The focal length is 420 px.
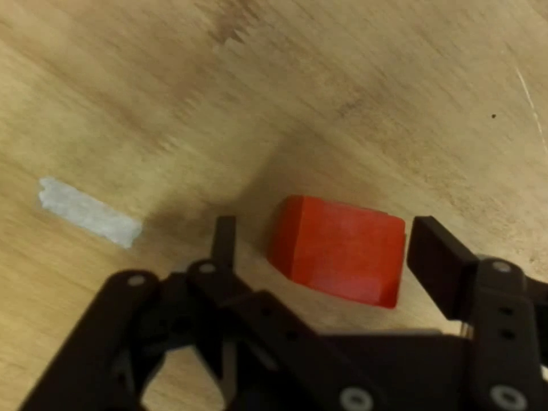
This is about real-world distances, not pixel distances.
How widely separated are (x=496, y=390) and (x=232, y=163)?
0.381 ft

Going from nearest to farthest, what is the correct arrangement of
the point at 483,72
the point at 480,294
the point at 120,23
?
the point at 480,294 < the point at 120,23 < the point at 483,72

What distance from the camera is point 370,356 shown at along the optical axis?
0.088 metres

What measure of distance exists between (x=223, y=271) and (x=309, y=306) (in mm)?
77

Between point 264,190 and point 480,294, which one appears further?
point 264,190

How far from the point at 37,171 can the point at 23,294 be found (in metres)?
0.052

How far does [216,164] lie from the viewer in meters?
0.163

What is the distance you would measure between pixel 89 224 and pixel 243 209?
6.1cm

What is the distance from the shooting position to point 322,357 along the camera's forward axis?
0.077 metres

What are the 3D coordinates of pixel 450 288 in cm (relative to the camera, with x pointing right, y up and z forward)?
(5.6, -2.7, 13.7)

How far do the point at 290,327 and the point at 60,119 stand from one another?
119mm

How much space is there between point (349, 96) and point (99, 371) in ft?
0.418

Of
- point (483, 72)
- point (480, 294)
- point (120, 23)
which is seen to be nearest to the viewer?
point (480, 294)

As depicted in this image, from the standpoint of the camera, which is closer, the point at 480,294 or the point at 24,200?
the point at 480,294

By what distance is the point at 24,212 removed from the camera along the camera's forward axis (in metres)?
0.158

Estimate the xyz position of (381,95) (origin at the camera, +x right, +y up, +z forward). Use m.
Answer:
(0.041, 0.042, 0.164)

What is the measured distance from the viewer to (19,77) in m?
0.146

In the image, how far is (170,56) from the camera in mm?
150

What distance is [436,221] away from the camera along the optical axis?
0.156 meters

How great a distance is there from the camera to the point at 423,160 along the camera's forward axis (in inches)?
6.79

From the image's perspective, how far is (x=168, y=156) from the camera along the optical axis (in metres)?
0.160

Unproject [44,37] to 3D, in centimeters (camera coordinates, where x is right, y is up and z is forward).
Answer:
(-8.1, 5.9, 14.4)

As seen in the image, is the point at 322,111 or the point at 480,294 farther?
the point at 322,111
